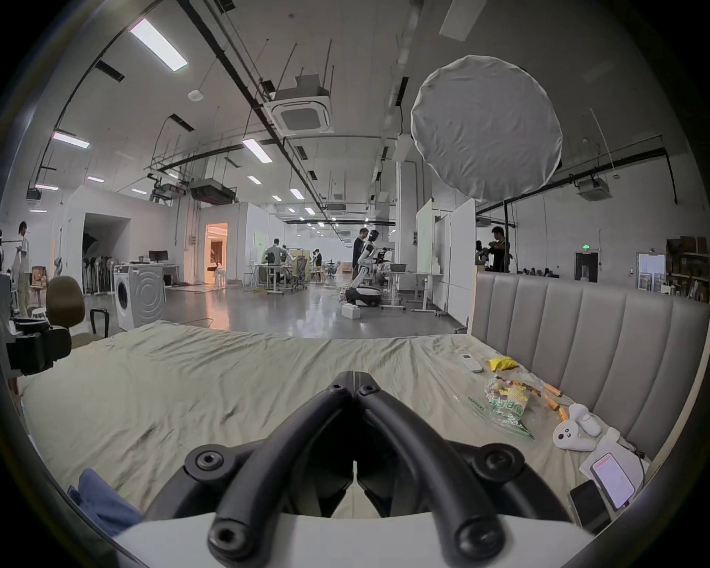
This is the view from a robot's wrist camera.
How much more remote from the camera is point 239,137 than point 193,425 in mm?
Roughly 3726 mm.
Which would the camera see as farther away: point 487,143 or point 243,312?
My answer is point 243,312.
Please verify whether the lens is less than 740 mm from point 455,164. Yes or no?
No.
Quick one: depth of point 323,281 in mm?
About 7148 mm from the camera.
